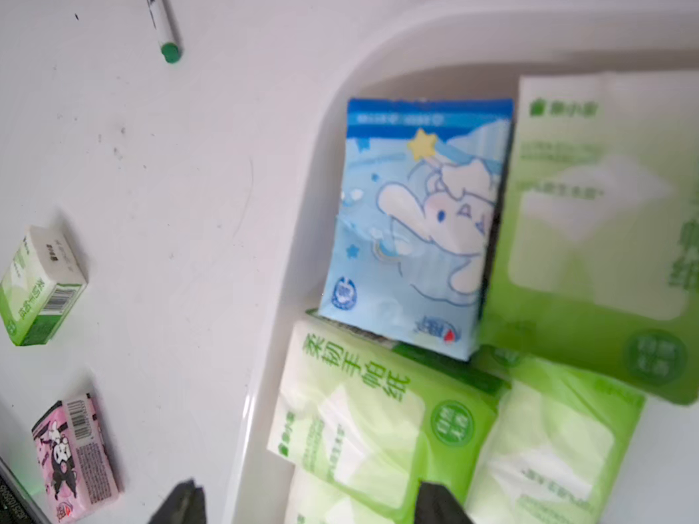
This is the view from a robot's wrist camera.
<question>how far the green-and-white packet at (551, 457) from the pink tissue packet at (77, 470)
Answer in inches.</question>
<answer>It comes to 11.2 inches.</answer>
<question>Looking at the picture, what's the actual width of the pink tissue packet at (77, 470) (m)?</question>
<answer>Somewhere near 0.046 metres.</answer>
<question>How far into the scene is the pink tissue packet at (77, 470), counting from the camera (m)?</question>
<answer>I'd say 0.297 metres.</answer>
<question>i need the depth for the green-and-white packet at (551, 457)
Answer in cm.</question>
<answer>That's 14.2 centimetres.</answer>
